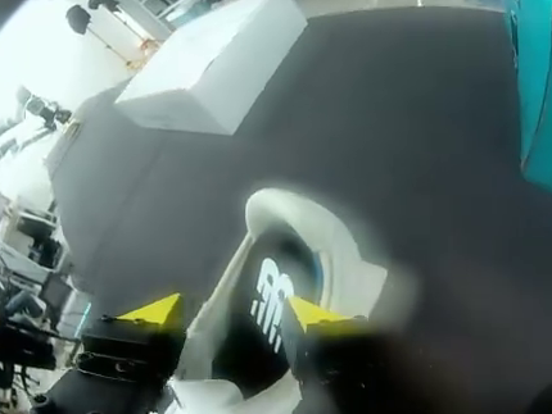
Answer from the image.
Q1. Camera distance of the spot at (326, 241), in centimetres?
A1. That's 14.4 centimetres.

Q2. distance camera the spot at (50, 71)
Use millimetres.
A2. Somewhere near 2614 millimetres.

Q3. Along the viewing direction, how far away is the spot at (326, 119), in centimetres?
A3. The spot at (326, 119) sits about 30.6 centimetres away.

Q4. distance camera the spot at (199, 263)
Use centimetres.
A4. That's 30.7 centimetres.

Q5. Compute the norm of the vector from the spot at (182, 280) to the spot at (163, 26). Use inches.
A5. I'd say 202.4 inches.

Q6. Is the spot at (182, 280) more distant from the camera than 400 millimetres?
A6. no

